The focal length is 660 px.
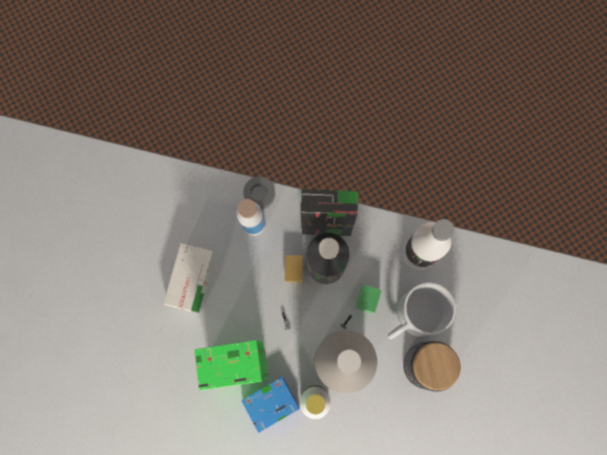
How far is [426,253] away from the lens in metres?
1.044

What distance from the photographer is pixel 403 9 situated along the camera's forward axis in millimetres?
2296

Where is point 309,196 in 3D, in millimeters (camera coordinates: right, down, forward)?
(10, -48, 1024)

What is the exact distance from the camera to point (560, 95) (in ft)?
7.307

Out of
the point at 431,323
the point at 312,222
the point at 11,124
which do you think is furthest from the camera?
the point at 11,124

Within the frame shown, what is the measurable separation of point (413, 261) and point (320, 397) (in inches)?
11.33

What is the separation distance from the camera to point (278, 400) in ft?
3.665

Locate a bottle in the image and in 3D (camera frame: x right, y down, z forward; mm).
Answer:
[428, 244], at (193, 26, 1023)

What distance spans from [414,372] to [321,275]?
0.212 metres

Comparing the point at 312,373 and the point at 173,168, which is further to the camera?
the point at 173,168

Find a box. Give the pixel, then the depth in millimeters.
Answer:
(328,211), 1019 millimeters

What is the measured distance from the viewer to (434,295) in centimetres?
116.8

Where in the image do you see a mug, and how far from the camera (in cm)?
(425, 311), 116.9 cm

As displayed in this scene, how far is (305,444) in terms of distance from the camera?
44.57 inches

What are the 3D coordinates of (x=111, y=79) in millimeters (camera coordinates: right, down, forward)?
(-656, -507, 2259)

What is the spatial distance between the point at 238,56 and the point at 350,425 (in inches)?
58.85

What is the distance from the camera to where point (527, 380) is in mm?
1148

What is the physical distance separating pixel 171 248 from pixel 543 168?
1441 millimetres

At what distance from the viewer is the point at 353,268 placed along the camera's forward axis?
3.903ft
